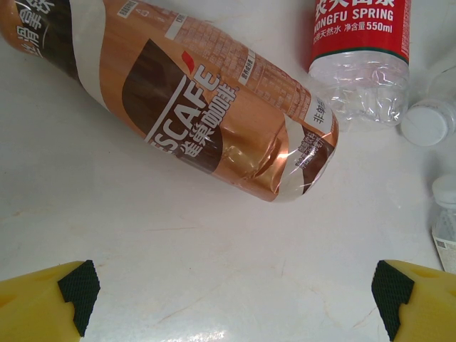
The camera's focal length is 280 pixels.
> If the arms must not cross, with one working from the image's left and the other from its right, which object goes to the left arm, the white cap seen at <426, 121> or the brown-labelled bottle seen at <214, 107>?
The brown-labelled bottle
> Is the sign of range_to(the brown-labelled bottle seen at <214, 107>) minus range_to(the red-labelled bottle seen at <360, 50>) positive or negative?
Negative
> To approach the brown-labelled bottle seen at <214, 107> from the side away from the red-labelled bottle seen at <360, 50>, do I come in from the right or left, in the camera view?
Left
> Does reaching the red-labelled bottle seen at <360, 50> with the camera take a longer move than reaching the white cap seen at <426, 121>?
No
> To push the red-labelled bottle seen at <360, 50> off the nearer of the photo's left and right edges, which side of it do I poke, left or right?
Left
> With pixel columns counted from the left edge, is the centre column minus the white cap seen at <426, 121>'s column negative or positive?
Negative
